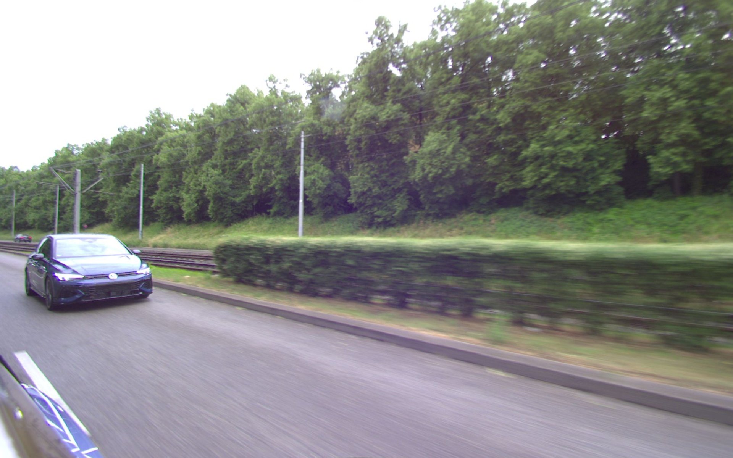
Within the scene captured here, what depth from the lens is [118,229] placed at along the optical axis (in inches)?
2354

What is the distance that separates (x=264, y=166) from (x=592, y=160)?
99.6 ft

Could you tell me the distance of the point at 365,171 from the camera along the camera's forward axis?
32.9 metres

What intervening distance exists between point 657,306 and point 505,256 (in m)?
1.84

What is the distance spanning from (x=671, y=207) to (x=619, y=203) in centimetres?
250

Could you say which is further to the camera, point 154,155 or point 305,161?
point 154,155

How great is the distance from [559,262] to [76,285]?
9251mm

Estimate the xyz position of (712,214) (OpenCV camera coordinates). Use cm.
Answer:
(1875, -67, 2033)

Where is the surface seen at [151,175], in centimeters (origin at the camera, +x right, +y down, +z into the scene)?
(-3116, -752, 5679)

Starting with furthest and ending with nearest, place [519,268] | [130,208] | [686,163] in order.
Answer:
[130,208] > [686,163] > [519,268]

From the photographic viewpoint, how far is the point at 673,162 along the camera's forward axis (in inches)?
829

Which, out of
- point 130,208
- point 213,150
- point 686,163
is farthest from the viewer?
point 130,208

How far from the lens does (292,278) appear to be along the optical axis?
29.6ft

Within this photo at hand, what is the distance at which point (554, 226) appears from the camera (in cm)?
2393

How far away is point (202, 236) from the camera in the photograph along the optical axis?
146 ft

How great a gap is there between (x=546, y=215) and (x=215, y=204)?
115ft

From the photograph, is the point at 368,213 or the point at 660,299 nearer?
the point at 660,299

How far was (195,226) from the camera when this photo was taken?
1921 inches

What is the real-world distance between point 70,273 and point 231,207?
37.6 metres

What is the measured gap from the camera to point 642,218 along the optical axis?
71.6 feet

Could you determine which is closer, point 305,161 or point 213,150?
point 305,161

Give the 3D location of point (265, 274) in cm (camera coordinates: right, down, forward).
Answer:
(-262, 123, 1040)

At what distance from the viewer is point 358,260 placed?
24.6 ft
